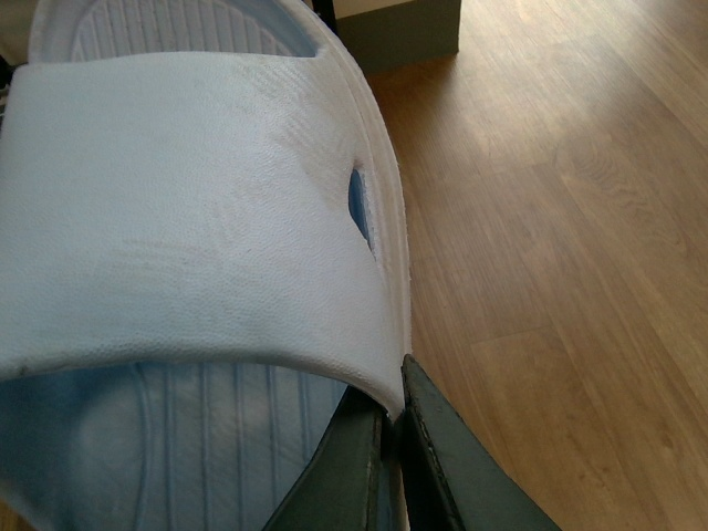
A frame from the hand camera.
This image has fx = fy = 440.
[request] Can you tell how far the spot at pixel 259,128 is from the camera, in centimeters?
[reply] Approx. 8.3 centimeters.
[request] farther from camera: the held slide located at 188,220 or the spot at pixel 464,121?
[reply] The spot at pixel 464,121.
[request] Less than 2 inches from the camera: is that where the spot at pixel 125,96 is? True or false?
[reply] False.
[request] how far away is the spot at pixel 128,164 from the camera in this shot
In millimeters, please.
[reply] Approx. 76 millimeters.
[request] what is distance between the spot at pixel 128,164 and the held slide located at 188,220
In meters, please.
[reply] Approx. 0.018 meters.
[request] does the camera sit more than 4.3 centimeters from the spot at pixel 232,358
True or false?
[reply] True.
